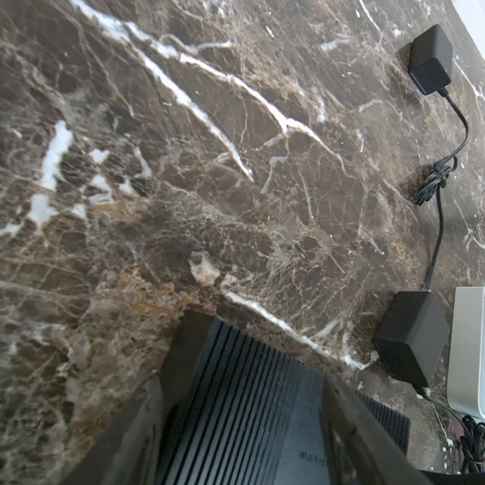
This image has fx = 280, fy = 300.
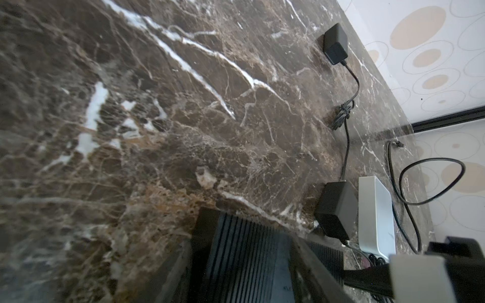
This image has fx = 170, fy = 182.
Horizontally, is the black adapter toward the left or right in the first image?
right

